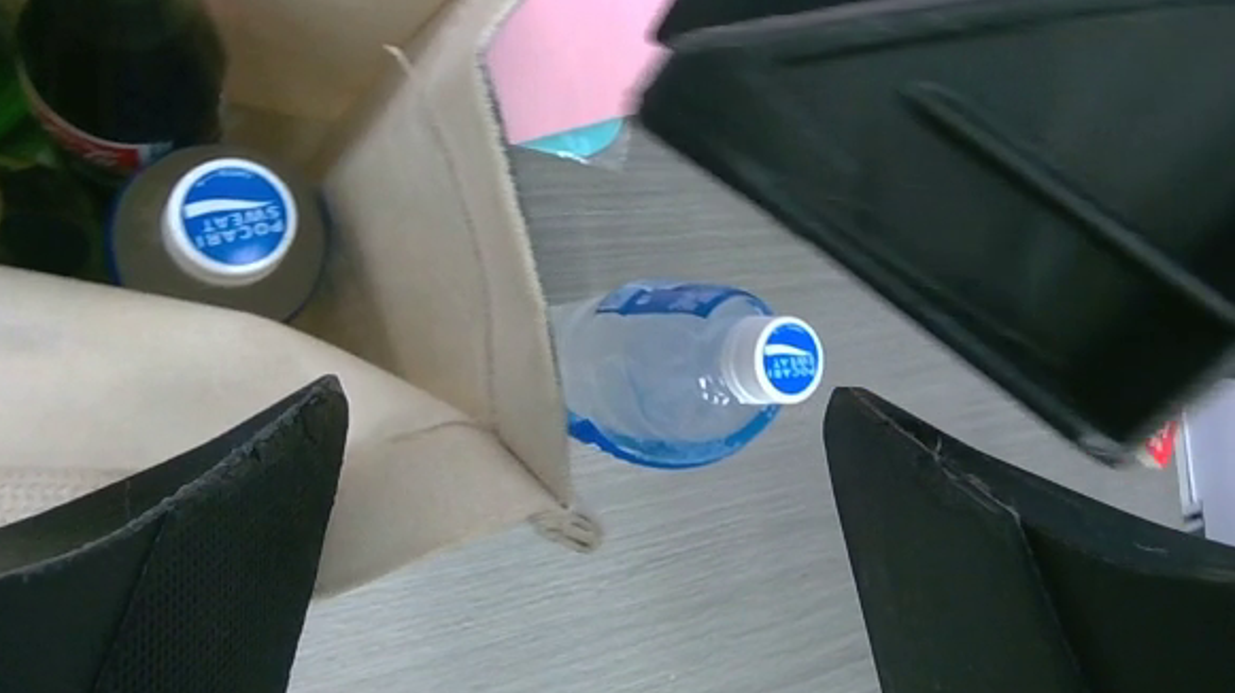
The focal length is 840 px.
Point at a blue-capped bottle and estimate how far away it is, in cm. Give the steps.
Location: (679, 370)
Edge pixels: (679, 284), (705, 465)
Size in the image = √((705 - 679)² + (465 - 284)²) = 183 px
Actual size ≈ 7.3 cm
Depth = focal length · actual size / size in the image = 840 · 7.3 / 183 = 33.5 cm
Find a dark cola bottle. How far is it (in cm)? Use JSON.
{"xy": [115, 39], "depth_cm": 20.7}
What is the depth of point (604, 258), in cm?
48.7
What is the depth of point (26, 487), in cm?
12.7
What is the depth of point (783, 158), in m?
0.111
